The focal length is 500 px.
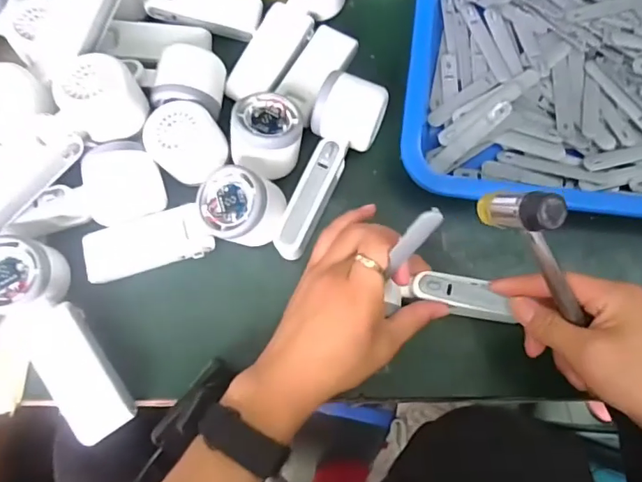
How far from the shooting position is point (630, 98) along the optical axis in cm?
44.8

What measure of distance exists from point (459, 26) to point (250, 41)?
206 millimetres

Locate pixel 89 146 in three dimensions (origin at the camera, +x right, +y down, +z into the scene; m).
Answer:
(-0.188, -0.077, 0.421)

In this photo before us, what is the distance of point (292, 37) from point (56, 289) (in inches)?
11.81

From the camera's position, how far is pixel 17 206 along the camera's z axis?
40.0cm

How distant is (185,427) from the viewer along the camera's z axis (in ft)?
1.171

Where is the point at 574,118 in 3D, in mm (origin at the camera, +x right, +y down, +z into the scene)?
(233, -112, 444)

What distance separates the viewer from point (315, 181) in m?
0.407

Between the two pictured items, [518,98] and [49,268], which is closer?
[49,268]

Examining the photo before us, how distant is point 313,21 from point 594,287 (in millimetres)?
346

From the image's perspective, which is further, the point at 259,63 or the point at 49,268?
the point at 259,63

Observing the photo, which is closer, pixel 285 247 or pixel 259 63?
pixel 285 247

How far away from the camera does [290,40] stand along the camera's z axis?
47.2 cm

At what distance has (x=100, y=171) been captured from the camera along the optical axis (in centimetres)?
42.3

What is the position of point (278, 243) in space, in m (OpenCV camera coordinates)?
(-0.032, 0.002, 0.398)

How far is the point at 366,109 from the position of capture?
1.384 feet

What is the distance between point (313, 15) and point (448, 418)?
385 mm

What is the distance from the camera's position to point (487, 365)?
406 millimetres

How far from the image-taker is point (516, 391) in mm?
395

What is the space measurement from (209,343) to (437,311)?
199mm

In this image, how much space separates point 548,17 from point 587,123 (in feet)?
0.383
